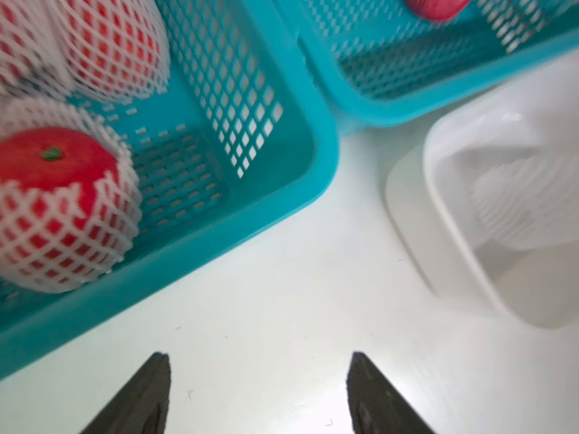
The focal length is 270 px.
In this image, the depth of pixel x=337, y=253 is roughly 239 mm.
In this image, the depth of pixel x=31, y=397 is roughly 153 mm.
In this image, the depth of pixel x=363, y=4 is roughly 317 mm.
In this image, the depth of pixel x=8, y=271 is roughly 113 mm.
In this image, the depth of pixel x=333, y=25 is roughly 296 mm.
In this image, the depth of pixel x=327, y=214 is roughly 245 mm.
